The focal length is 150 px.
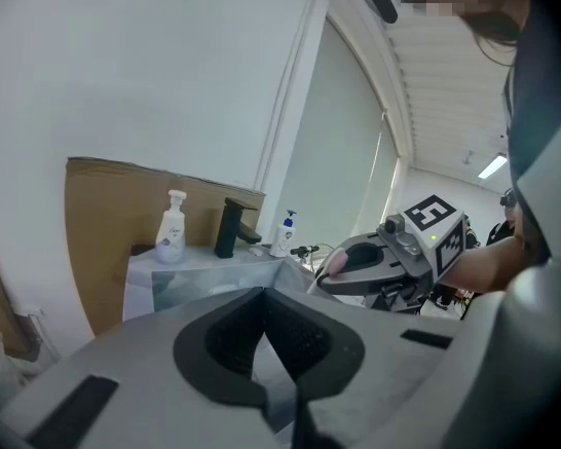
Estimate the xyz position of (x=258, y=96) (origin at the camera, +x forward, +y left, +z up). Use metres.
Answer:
(0.441, 0.068, 0.453)

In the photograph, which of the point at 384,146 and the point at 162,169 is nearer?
the point at 162,169

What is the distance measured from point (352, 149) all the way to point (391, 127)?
5.553 ft

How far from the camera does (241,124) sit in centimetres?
44.5

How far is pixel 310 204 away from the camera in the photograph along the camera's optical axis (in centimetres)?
124.1

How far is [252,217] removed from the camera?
0.56 metres

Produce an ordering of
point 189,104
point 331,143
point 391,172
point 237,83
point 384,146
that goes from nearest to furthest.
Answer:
1. point 189,104
2. point 237,83
3. point 331,143
4. point 384,146
5. point 391,172

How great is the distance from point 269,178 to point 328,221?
3.663ft

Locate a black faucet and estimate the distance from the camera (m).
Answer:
(231,226), 0.408 m

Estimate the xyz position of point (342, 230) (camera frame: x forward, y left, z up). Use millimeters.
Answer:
(1887, -771, -82)

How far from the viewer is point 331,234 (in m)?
1.70

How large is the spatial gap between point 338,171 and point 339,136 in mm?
311

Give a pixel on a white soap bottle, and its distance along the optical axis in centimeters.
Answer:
[172, 226], 28.1 centimeters

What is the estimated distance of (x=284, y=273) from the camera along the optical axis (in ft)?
1.77

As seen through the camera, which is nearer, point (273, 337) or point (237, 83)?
point (273, 337)

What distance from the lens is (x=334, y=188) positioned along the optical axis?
1401 mm

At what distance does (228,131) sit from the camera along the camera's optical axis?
42.4 cm

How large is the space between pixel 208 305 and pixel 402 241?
0.22 m

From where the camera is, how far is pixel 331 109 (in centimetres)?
101.0
